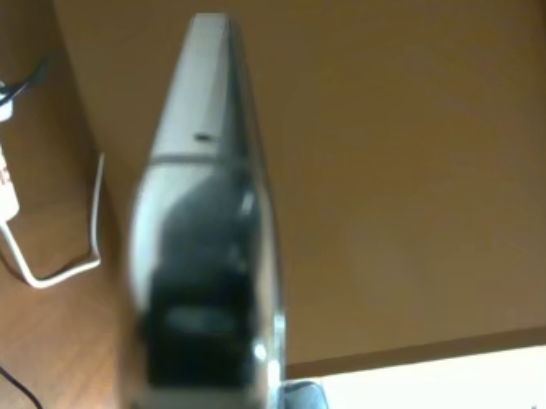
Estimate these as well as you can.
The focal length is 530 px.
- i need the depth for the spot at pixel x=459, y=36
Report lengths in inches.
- 34.5 inches
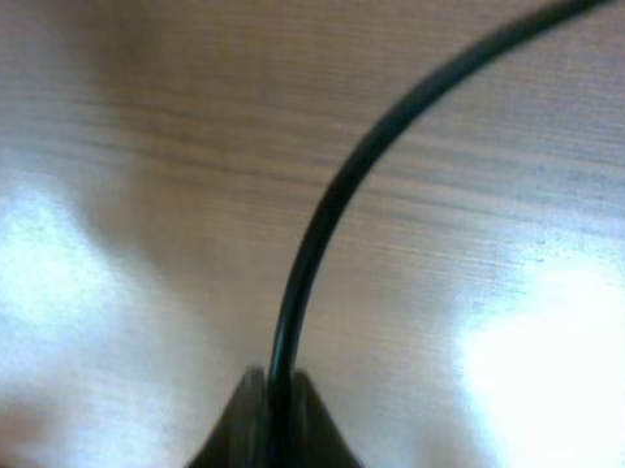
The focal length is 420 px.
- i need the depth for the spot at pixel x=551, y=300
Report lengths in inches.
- 7.9 inches
